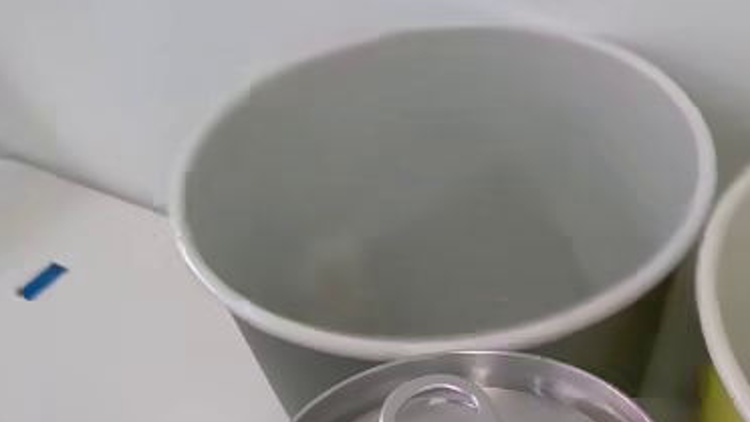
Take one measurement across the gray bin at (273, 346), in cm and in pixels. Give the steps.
Physical span ≈ 18.8 cm
Opposite edges: (174, 231), (710, 200)
Span in the image = √((710 - 174)² + (231 - 200)²) = 537 px
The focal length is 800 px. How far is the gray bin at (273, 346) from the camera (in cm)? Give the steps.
Distance = focal length · physical span / span in the image = 800 · 18.8 / 537 = 28.0 cm
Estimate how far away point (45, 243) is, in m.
0.63
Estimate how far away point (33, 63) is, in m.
0.61
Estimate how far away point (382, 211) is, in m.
0.42
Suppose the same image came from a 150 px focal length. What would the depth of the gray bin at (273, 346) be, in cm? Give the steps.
Distance = focal length · physical span / span in the image = 150 · 18.8 / 537 = 5.3 cm
